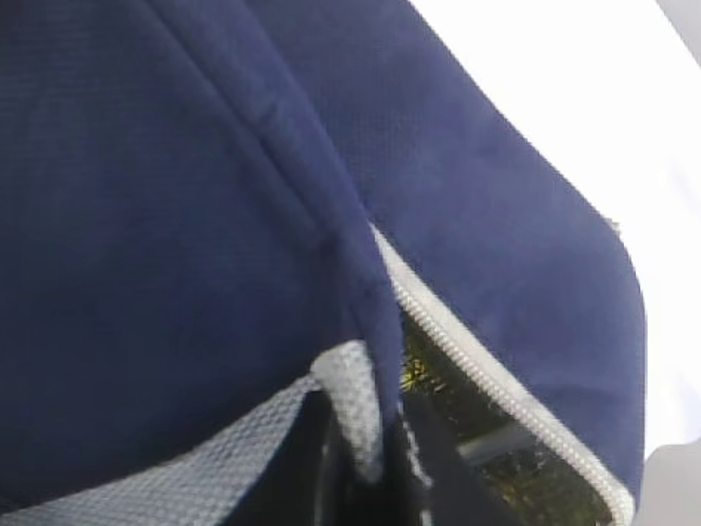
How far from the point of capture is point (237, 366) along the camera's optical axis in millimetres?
128

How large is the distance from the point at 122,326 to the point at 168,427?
0.065 feet

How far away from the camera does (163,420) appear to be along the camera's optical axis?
12.8 cm

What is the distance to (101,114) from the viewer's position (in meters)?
0.117

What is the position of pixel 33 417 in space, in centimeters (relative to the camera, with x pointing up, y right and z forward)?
(-2.6, -5.4, 12.5)

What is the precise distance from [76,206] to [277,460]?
2.16 inches

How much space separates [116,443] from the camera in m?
0.128

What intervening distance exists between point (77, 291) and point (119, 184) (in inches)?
0.76

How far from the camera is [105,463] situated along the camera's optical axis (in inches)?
5.04

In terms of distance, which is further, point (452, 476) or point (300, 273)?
point (300, 273)

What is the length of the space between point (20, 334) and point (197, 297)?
29mm

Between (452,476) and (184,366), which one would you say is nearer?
(452,476)

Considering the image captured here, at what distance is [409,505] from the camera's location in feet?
0.276

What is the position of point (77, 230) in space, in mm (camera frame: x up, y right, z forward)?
(5, -44, 119)

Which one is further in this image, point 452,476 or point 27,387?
point 27,387

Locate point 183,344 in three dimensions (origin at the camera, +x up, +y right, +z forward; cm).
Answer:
(-1.4, -2.9, 12.6)

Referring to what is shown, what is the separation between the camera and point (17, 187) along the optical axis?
11.7 cm

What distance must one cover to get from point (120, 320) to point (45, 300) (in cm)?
1.2

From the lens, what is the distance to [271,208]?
0.404 ft

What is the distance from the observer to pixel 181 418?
129 mm

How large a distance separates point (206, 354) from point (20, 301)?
3.1 centimetres
